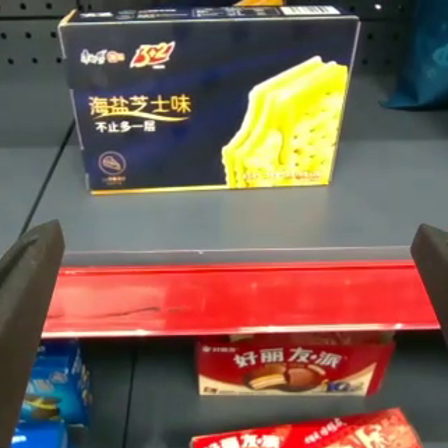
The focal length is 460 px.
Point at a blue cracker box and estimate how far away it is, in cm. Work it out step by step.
Location: (208, 101)
Edge pixels: (72, 103), (347, 93)
Size in the image = √((347 - 72)² + (103 - 93)²) = 275 px
Real size ≈ 16.7 cm
Distance = focal length × real size / size in the image = 460 × 16.7 / 275 = 27.9 cm
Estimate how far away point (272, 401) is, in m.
0.647
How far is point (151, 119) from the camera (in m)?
0.282
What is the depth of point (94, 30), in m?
0.250
